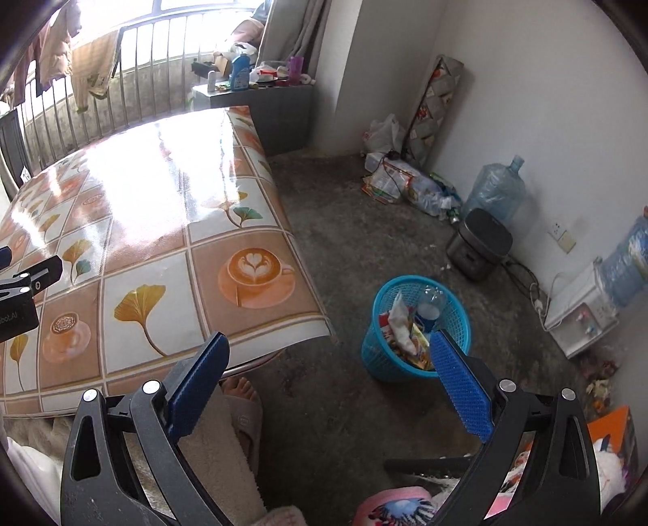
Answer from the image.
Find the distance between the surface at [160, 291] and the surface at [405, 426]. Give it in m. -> 0.657 m
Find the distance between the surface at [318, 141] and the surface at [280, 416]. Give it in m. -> 1.375 m
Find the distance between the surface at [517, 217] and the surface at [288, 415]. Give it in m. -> 1.403 m
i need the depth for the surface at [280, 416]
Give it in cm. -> 52.4 cm
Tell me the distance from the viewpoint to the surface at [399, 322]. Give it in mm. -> 558 mm
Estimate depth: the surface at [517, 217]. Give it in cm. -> 106.7 cm
